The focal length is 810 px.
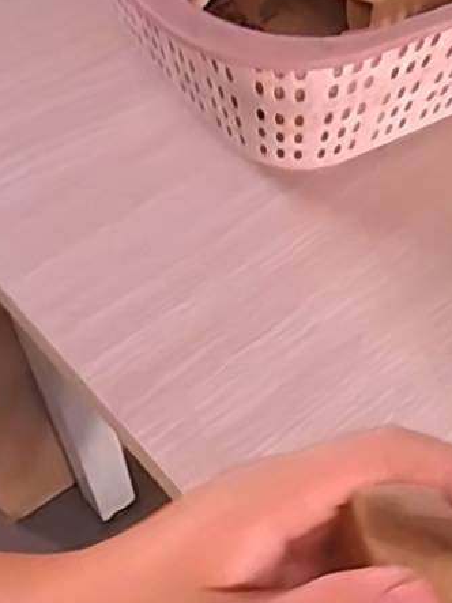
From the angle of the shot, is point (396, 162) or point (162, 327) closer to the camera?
point (162, 327)

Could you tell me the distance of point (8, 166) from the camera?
0.440 meters

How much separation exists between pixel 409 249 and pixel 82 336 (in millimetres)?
161

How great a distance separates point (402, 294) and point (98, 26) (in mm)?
268

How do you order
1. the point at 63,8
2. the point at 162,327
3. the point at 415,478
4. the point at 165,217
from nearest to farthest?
the point at 415,478 < the point at 162,327 < the point at 165,217 < the point at 63,8

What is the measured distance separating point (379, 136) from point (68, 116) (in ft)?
0.574

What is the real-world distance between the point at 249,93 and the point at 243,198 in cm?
6.6

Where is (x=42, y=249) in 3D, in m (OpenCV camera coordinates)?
(-0.087, -0.025, 0.405)

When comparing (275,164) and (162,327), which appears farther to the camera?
(275,164)

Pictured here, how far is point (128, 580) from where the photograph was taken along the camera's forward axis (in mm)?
233

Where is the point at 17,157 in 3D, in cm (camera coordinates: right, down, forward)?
(-10.9, -7.7, 44.4)

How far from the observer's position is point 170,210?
421 millimetres

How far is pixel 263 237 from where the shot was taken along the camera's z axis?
407 mm

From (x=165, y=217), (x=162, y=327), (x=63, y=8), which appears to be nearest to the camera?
(x=162, y=327)

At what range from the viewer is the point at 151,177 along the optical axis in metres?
0.438

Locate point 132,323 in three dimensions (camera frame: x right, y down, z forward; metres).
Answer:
(-0.042, 0.010, 0.379)

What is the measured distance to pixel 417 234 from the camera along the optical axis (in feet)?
1.316

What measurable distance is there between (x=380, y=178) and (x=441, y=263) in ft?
0.211

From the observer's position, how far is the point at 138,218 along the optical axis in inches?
16.41

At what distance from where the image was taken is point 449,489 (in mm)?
219

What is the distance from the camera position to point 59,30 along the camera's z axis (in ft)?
1.683

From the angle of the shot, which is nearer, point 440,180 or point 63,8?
point 440,180

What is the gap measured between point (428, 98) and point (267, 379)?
17.4 cm
